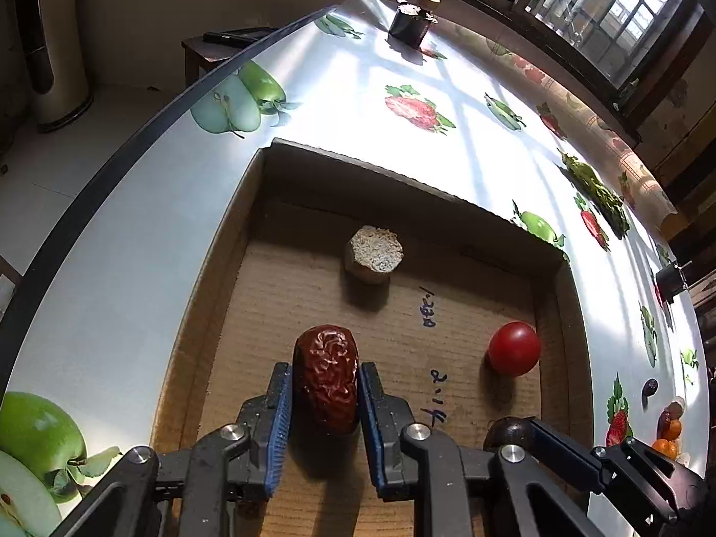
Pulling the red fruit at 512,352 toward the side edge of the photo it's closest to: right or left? Right.
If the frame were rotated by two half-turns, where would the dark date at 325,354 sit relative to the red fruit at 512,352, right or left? Left.
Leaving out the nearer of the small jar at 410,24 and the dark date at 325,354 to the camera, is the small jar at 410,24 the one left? Yes.
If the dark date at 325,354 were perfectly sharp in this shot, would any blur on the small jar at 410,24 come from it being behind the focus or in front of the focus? Behind the focus.
